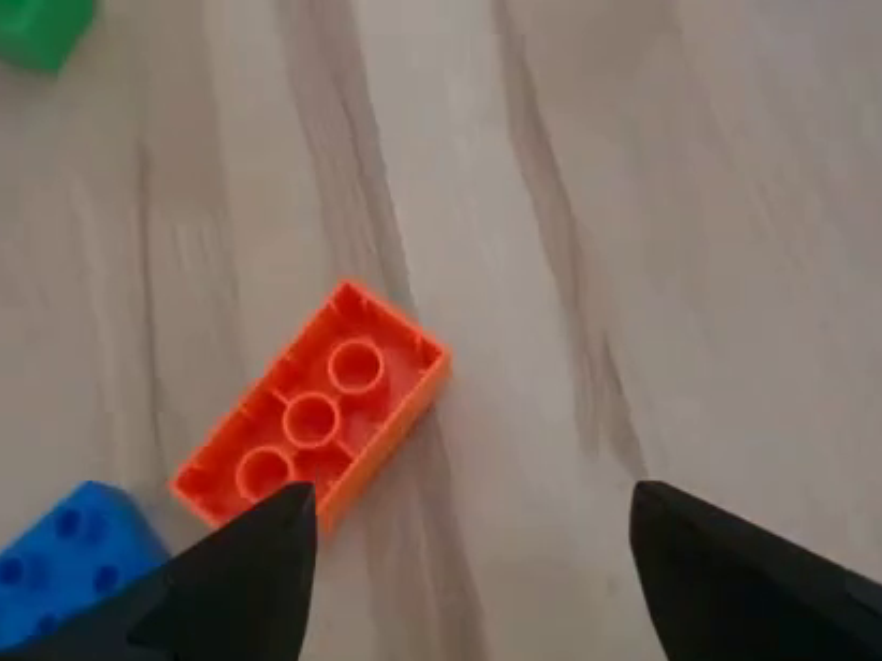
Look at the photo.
Input: Along the horizontal axis, is the end effector left of the orange block @ 312,404?
Output: no
Input: The blue block @ 37,569 is where the orange block @ 312,404 has to end up. Which way does it move, left or right?
Output: left
Input: Up or down in the image: which way must the orange block @ 312,404 move to reach the blue block @ 37,569?
Output: down
